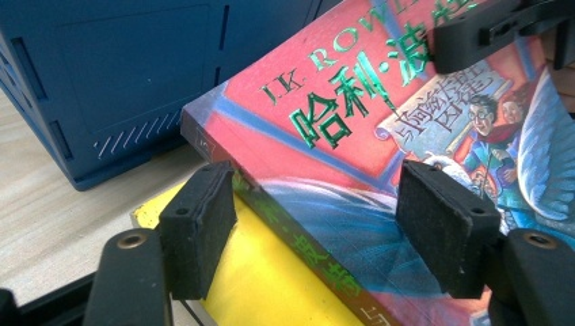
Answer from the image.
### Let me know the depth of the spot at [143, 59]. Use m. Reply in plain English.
The spot at [143, 59] lies at roughly 0.125 m from the camera.

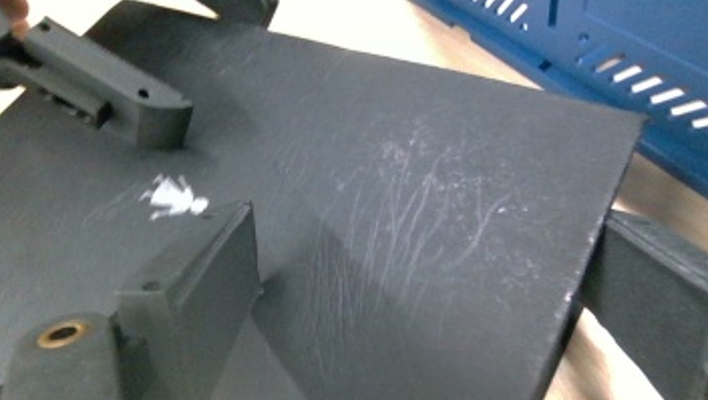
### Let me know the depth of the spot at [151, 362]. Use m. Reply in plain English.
The spot at [151, 362] lies at roughly 0.063 m from the camera.

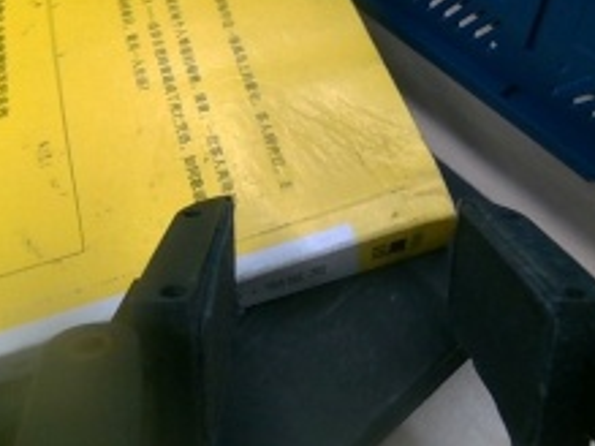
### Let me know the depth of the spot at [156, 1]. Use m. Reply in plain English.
The spot at [156, 1] lies at roughly 0.137 m from the camera.

